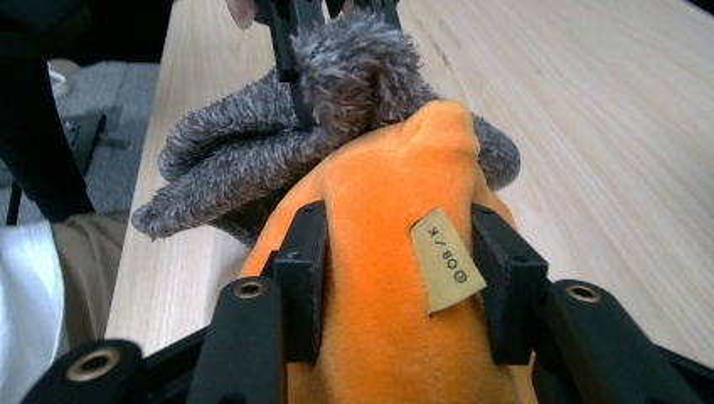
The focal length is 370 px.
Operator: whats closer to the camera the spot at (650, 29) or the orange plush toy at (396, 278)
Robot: the orange plush toy at (396, 278)
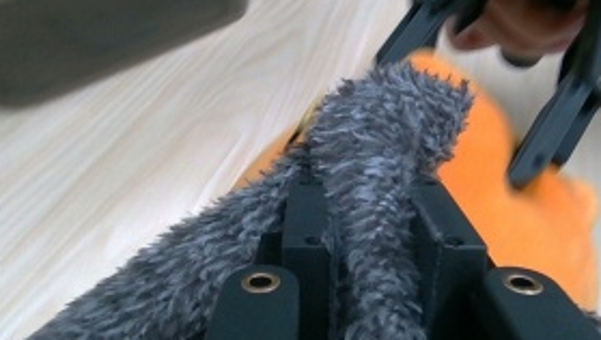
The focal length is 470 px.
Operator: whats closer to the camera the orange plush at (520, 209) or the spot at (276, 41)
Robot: the orange plush at (520, 209)
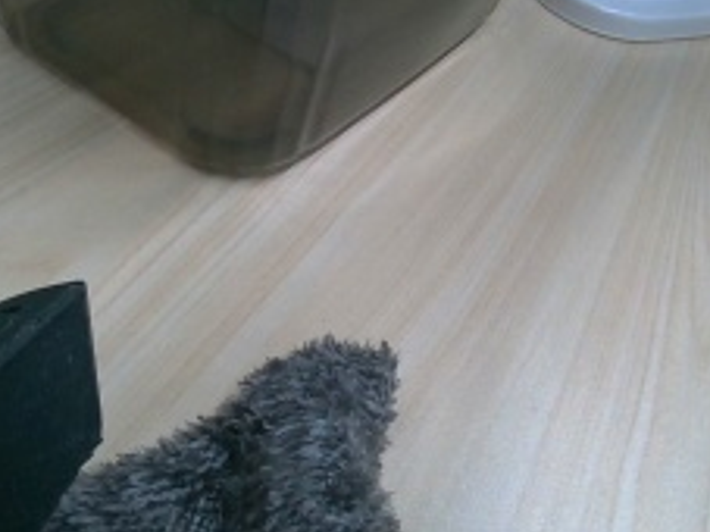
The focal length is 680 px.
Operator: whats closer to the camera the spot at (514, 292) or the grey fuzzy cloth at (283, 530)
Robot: the grey fuzzy cloth at (283, 530)
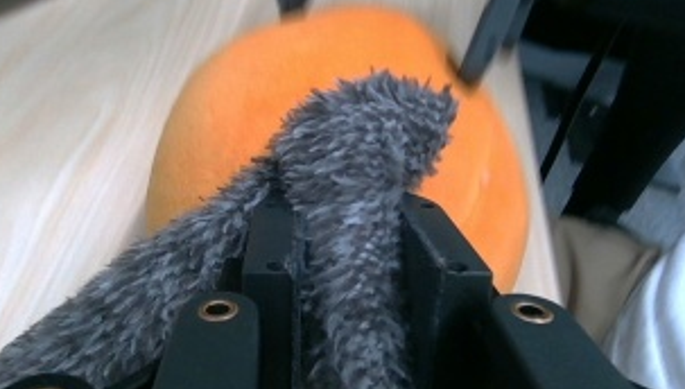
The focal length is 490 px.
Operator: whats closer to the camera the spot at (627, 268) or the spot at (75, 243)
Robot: the spot at (75, 243)
